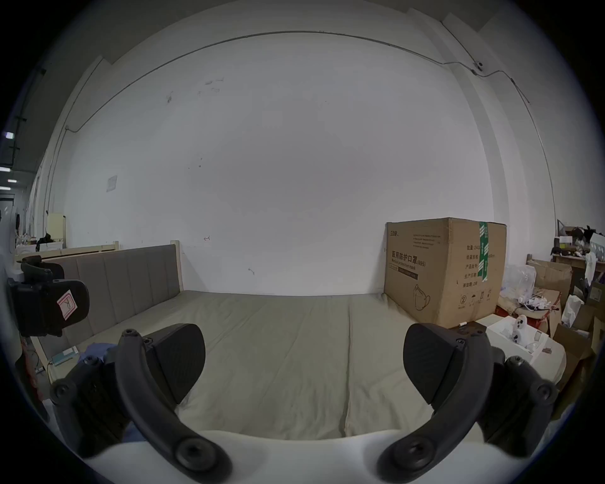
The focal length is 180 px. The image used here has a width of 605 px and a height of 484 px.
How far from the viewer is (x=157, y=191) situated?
113.3cm

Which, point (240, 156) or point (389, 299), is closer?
point (389, 299)

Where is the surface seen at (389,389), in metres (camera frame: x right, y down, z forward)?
(0.235, 0.398, 0.339)

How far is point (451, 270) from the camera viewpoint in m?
0.557

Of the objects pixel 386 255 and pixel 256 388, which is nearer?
pixel 256 388

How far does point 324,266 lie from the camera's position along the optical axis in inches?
45.91

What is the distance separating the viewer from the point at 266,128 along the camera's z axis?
1107 mm

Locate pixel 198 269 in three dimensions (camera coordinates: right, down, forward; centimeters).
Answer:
(-75.9, 19.9, 116.7)

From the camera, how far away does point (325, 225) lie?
1152 millimetres

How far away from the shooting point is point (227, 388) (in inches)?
13.94

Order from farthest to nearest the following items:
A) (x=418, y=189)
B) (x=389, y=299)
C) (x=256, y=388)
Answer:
(x=418, y=189) > (x=389, y=299) > (x=256, y=388)

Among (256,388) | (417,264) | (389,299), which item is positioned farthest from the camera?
(389,299)

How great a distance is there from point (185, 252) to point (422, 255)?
1518 millimetres

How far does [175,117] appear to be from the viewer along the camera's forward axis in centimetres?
109.7

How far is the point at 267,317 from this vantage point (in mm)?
827

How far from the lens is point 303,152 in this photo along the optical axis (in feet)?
3.668

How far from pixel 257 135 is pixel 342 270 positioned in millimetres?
1121

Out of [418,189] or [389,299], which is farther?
[418,189]

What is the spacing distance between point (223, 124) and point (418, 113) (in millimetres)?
1603

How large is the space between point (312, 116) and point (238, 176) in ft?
2.290

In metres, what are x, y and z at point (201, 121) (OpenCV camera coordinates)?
(-0.828, -0.992, 1.102)

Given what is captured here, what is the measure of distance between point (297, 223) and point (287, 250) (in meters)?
0.186

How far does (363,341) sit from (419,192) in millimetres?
1120
